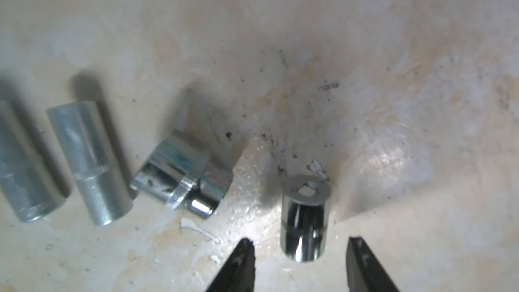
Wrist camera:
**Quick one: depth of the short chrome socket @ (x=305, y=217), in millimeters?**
88 millimeters

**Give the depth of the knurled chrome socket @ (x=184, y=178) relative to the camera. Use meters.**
0.085 meters

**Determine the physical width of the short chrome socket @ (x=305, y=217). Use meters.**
0.019 meters

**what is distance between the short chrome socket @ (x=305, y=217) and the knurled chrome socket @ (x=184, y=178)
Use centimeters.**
4.6 centimeters

